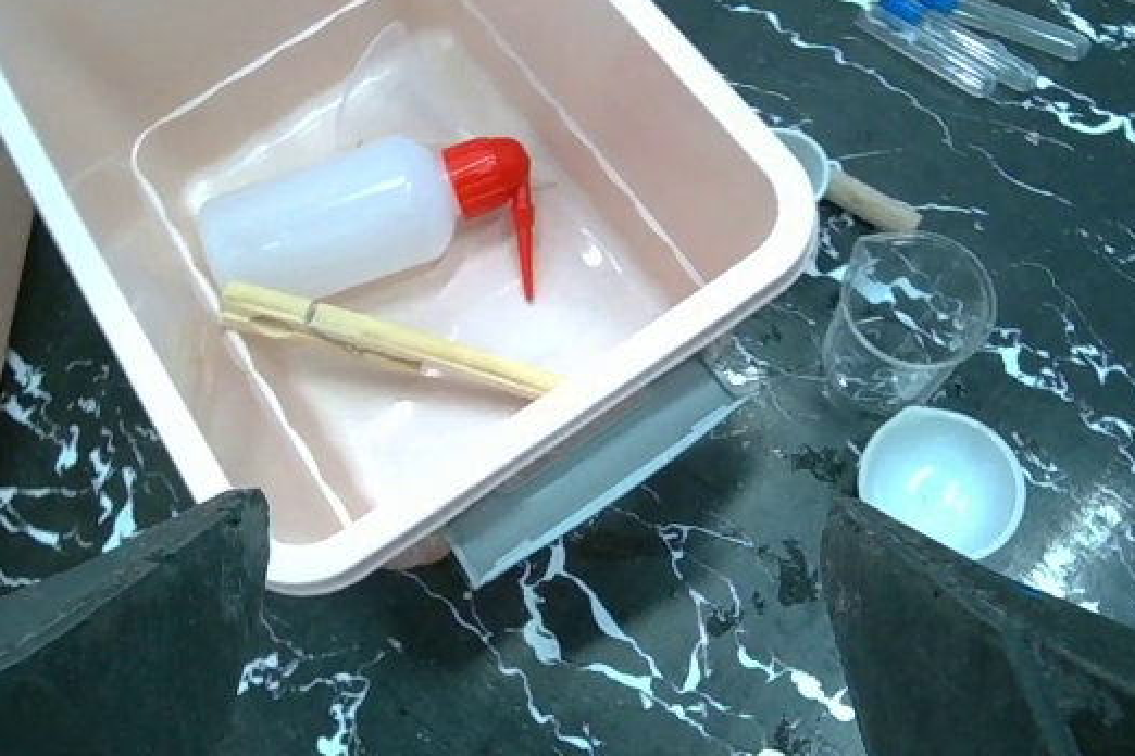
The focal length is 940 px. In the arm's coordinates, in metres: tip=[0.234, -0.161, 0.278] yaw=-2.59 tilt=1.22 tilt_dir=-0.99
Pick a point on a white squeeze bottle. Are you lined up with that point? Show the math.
White squeeze bottle: pixel (344, 222)
Going straight down, the gripper lands at: (605, 649)
Gap right in the picture ~ -0.109 m
Gap up in the picture ~ 0.179 m
Picture right, in the arm's axes = (cos(yaw), sin(yaw)) = (cos(-2.59), sin(-2.59)) = (-0.852, -0.524)
Picture up, in the arm's axes = (-sin(yaw), cos(yaw)) = (0.524, -0.852)
Move = gap right * picture right + gap up * picture up = -0.109 * (-0.852, -0.524) + 0.179 * (0.524, -0.852) = (0.187, -0.095) m
Target = tip + move = (0.234, -0.161) + (0.187, -0.095) = (0.421, -0.256) m
Distance to move = sqrt(0.187**2 + (-0.095)**2) = 0.210 m
Lined up (within 0.02 m)? 0.210 >= 0.02, so no
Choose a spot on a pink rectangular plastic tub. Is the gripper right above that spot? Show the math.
Pink rectangular plastic tub: pixel (235, 20)
Going straight down, the gripper lands at: (605, 649)
Gap right in the picture ~ -0.164 m
Gap up in the picture ~ 0.278 m
Picture right, in the arm's axes = (cos(yaw), sin(yaw)) = (cos(-2.59), sin(-2.59)) = (-0.852, -0.524)
Picture up, in the arm's axes = (-sin(yaw), cos(yaw)) = (0.524, -0.852)
Move = gap right * picture right + gap up * picture up = -0.164 * (-0.852, -0.524) + 0.278 * (0.524, -0.852) = (0.285, -0.151) m
Target = tip + move = (0.234, -0.161) + (0.285, -0.151) = (0.519, -0.312) m
Distance to move = sqrt(0.285**2 + (-0.151)**2) = 0.323 m
Lined up (within 0.02 m)? 0.323 >= 0.02, so no
